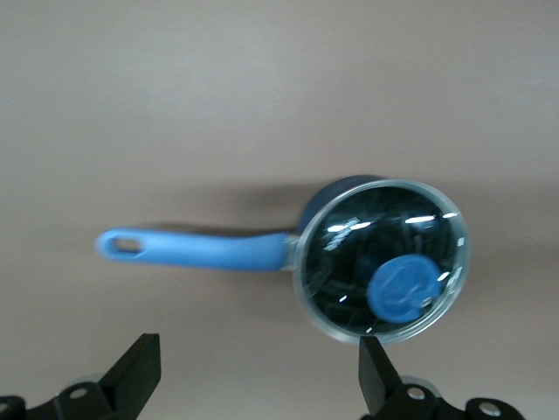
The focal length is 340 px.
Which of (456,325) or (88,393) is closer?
(88,393)

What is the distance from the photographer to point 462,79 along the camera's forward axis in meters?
0.365

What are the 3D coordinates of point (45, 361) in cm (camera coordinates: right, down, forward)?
(-29.0, 18.1, 41.2)

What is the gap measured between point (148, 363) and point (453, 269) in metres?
0.286

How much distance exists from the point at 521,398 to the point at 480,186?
1.056 ft

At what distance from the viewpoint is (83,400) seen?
100mm

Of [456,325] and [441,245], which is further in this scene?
[456,325]

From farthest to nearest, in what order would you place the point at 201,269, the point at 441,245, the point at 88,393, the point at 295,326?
the point at 295,326
the point at 201,269
the point at 441,245
the point at 88,393

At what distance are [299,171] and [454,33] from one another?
0.218m

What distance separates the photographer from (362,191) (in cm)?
30.5

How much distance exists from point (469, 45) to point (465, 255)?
0.731 feet

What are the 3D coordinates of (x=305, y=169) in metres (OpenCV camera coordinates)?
(0.026, -0.049, 0.377)

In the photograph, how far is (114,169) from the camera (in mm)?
361

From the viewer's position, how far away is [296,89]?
0.355 metres

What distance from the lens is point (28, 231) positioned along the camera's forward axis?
37.0cm

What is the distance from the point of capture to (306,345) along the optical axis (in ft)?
1.425

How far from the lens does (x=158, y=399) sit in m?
0.438

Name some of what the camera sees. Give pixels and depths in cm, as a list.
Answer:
- pot (350, 205): 31.0 cm
